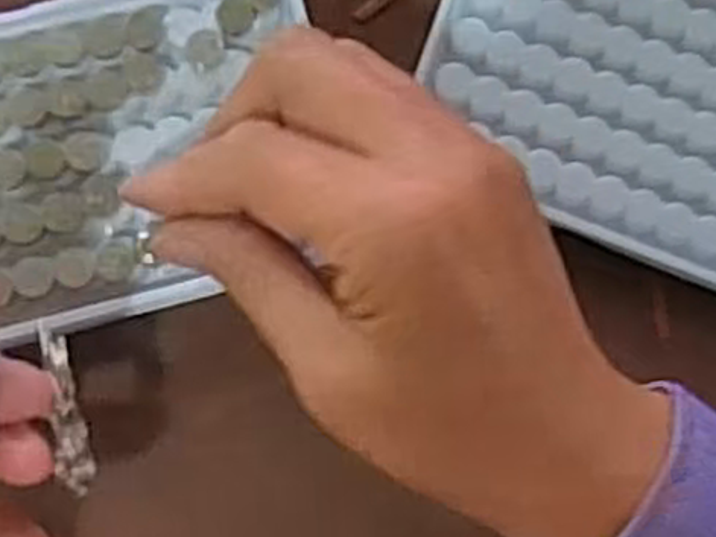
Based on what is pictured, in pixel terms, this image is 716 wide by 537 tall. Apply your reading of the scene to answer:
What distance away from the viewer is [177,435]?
13.27 inches

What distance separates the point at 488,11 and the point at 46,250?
0.156 metres

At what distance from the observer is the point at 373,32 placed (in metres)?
0.369

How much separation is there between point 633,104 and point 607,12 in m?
0.031

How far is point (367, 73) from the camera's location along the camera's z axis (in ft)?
0.927

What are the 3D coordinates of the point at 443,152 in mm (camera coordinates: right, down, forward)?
(20, -26, 262)

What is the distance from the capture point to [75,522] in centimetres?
33.0

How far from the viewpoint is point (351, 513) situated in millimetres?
338

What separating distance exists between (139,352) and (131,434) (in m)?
0.025

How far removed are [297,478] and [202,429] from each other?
0.106 ft

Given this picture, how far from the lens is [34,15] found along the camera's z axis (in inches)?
13.75

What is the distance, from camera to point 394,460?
10.68 inches

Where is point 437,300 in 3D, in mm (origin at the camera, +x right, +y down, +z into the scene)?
(18, 8, 253)

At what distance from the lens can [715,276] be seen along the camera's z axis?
0.355m

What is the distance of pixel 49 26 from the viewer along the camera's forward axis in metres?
0.346

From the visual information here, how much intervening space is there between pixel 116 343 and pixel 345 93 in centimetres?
11.7

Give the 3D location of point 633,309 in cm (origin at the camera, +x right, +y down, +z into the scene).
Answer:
(8.9, 1.4, 35.9)
